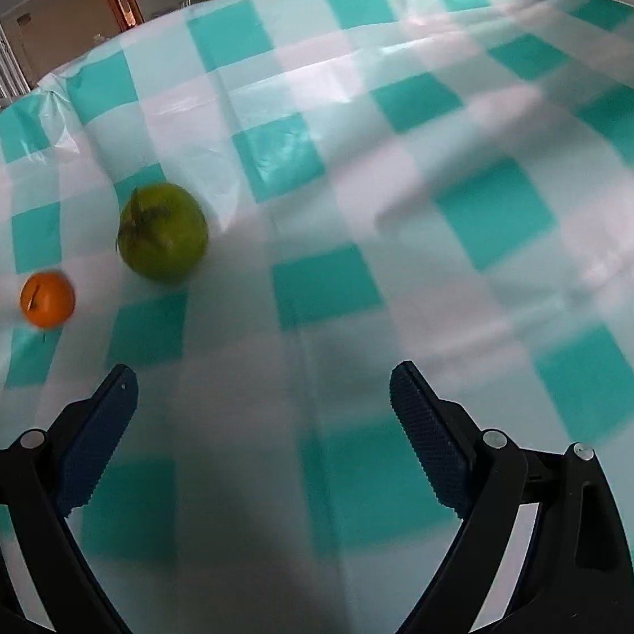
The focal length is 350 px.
Prompt: Does nudging the green fruit @ (164, 235) on its left side, as the camera sees it, move it closer or farther, relative to the orange fruit @ (48, 296)?
Response: farther

Prompt: Seen from the camera, does reaching the green fruit @ (164, 235) from its left put the hand between the orange fruit @ (48, 296) and the green fruit @ (164, 235)?
Response: yes

